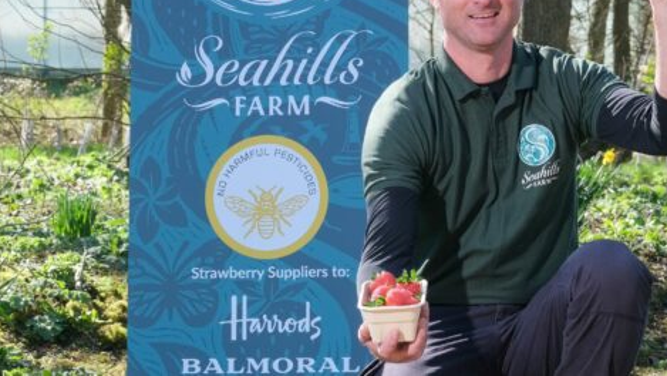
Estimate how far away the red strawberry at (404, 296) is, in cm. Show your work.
Endpoints: (385, 298), (419, 298)
True size ≈ 7.1 cm
Size in pixels = 419 − 385 = 34 px
Focal length ≈ 1450 px
Distance = focal length × true size / size in pixels = 1450 × 7.1 / 34 = 302.8 cm
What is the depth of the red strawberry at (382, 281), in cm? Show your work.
Endpoints: (369, 284), (395, 277)
True size ≈ 5.8 cm
Size in pixels = √((395 − 369)² + (284 − 277)²) = 27 px
Distance = focal length × true size / size in pixels = 1450 × 5.8 / 27 = 311.5 cm
